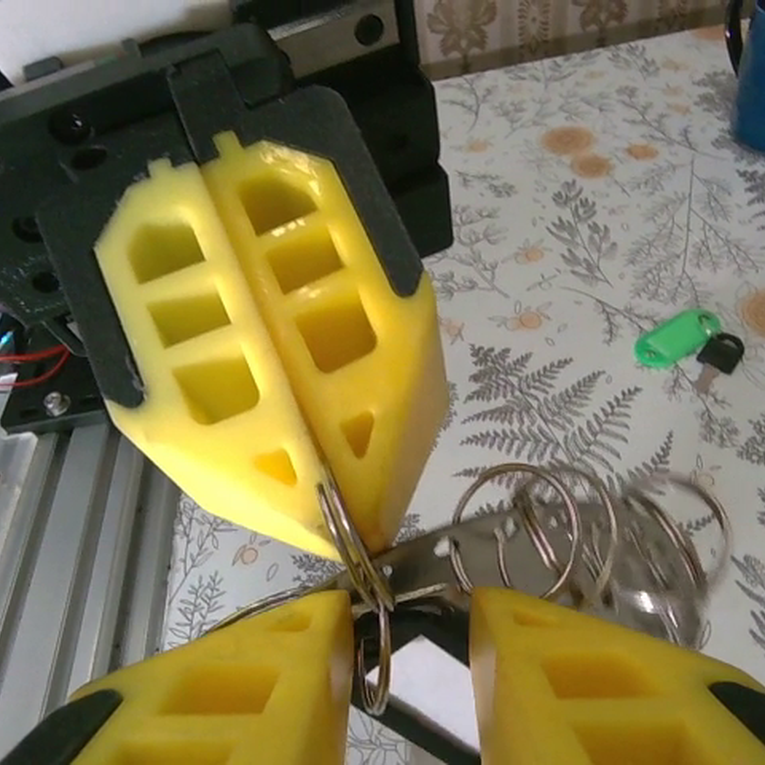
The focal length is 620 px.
To reach the black-headed key @ [722, 354], the hand has to go right.
To reach the green tag @ [679, 338], the hand has to go right.
The forward offset of the black-headed key @ [722, 354] from the gripper's fingertips along the gripper's axis is 21.4 centimetres.
